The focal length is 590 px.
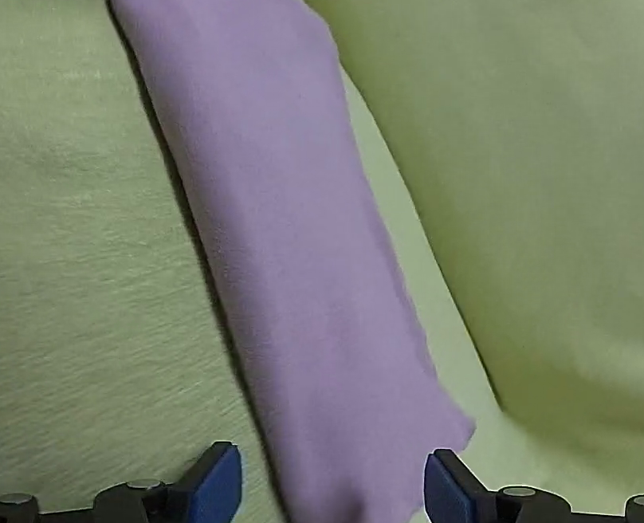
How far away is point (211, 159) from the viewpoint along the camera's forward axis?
216 millimetres

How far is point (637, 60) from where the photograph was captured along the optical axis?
54.0cm

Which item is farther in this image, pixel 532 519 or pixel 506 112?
pixel 506 112

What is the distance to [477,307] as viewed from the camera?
2.073 feet

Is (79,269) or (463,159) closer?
(79,269)

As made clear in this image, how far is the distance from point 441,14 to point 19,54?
1.716ft

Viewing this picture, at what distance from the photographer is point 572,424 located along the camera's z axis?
2.043 feet

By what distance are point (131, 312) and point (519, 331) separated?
531 millimetres

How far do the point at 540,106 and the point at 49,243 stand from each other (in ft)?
1.793

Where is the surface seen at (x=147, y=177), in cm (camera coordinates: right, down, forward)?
(-6.2, -3.1, 20.4)

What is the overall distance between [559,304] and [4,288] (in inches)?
22.69

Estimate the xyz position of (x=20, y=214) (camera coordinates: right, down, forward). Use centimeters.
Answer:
(-8.0, -1.4, 14.3)

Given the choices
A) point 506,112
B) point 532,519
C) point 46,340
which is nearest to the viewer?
point 532,519

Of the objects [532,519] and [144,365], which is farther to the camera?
[144,365]

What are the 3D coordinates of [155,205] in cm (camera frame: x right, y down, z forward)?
(-5.8, -2.0, 20.2)

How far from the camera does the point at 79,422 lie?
0.431 feet

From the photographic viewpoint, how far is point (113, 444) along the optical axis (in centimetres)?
13.8

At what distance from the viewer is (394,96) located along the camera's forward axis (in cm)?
61.9

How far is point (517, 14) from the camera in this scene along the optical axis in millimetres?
572

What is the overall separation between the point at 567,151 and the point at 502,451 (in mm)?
316

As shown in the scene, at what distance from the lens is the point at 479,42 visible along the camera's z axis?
587 millimetres

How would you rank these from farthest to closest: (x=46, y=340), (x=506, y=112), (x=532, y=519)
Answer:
(x=506, y=112), (x=46, y=340), (x=532, y=519)

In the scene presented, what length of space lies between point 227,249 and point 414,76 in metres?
0.465
